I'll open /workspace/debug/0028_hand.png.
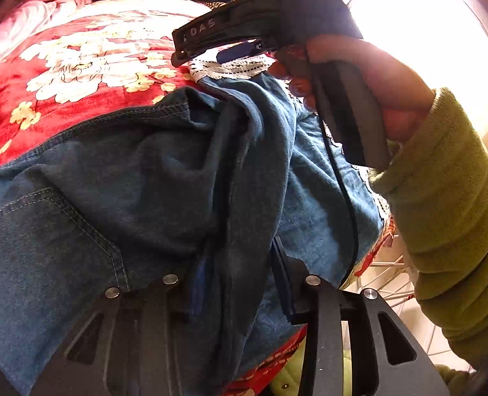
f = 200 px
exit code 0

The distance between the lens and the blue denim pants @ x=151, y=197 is 10.3 cm.
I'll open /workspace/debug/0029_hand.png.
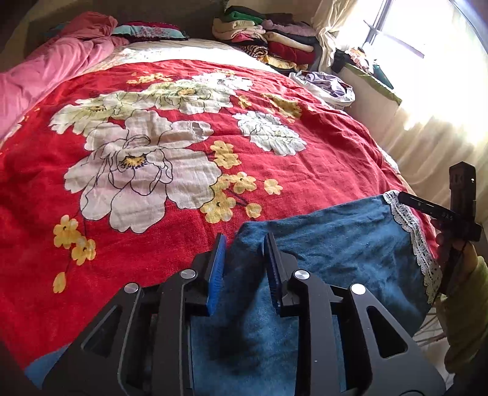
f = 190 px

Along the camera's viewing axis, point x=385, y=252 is 15.2 cm out.
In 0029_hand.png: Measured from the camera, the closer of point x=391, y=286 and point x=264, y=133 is point x=391, y=286.
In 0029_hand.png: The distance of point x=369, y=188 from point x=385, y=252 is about 12.3 cm.
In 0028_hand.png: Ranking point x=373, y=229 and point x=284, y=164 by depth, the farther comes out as point x=373, y=229.
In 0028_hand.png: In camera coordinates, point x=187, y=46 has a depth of 11.8 cm.
